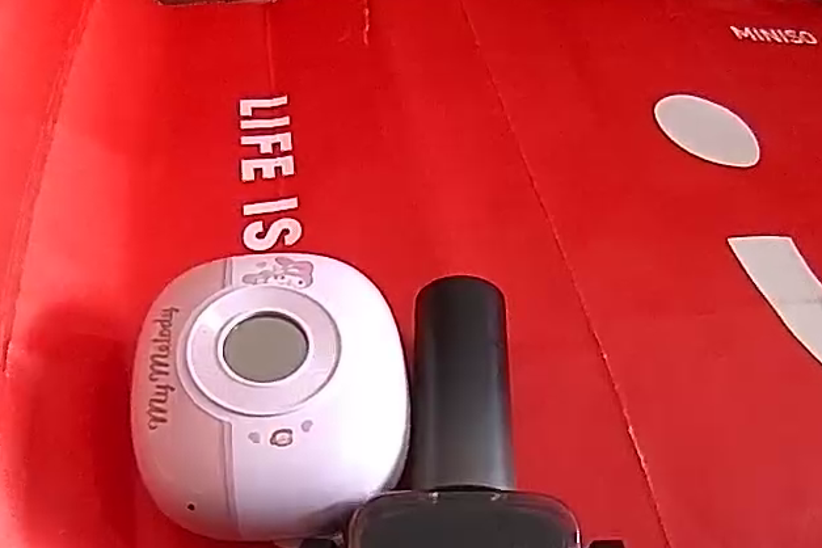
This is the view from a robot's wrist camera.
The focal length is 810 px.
Looking at the white round gadget, how wide is it? A rough figure will do.
45 mm
